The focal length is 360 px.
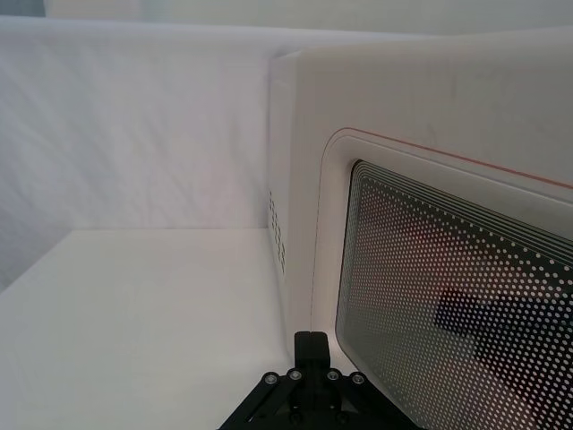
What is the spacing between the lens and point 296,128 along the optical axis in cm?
22.8

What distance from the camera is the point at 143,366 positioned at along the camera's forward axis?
1.023 feet

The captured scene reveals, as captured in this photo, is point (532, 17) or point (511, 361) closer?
point (511, 361)

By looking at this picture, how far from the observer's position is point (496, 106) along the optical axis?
0.105 m

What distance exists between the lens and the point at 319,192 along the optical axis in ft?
0.731

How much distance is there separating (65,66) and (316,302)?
0.452 meters

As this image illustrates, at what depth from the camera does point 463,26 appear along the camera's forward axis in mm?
602

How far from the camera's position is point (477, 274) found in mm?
129

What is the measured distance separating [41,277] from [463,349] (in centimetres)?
46.9

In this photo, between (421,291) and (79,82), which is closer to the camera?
(421,291)

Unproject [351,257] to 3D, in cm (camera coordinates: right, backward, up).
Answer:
(3.7, -21.0, -2.5)

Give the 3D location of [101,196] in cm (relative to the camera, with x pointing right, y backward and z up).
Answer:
(-28.5, -53.6, 2.8)

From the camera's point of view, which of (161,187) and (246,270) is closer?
(246,270)

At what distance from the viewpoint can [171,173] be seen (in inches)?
20.82

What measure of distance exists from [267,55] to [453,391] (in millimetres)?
443

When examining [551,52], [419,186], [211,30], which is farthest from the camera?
[211,30]

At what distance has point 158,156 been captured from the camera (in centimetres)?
51.7

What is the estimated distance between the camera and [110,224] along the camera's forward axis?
55.3 cm

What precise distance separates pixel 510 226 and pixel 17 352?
398 mm

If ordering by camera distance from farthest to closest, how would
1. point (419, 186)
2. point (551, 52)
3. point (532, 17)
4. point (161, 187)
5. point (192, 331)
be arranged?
point (532, 17)
point (161, 187)
point (192, 331)
point (419, 186)
point (551, 52)

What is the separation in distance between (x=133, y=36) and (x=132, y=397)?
16.42 inches

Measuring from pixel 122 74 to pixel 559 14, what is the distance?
0.736 meters

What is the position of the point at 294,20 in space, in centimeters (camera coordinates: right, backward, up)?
(0.7, -57.0, 31.5)
